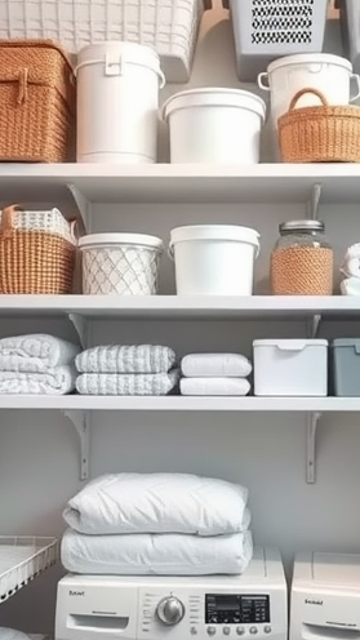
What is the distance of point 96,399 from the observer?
7.58 feet

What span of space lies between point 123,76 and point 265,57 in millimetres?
416

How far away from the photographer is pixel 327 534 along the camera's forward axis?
2640 millimetres

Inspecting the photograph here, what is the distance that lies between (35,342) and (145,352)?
280 millimetres

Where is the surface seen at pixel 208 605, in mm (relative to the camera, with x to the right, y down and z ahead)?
(67, 677, 2159)

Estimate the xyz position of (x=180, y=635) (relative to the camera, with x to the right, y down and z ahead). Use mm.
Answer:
(0, 746, 2153)

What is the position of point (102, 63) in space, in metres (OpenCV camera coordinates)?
(-0.19, -0.64, 2.33)

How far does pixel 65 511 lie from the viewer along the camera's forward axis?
7.69 ft

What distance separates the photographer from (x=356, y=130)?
7.51 ft

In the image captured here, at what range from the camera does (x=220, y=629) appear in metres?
2.14

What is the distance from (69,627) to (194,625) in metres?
0.30

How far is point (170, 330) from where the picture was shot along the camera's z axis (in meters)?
2.68

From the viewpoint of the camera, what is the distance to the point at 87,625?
2194mm

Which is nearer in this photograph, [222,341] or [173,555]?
[173,555]

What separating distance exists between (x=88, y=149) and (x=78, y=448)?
0.88 metres

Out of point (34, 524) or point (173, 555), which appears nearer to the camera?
point (173, 555)

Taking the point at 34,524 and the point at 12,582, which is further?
the point at 34,524

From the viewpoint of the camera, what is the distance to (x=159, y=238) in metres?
2.60

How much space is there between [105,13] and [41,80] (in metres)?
0.29

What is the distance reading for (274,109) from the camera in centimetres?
243

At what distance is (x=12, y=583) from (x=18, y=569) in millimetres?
50
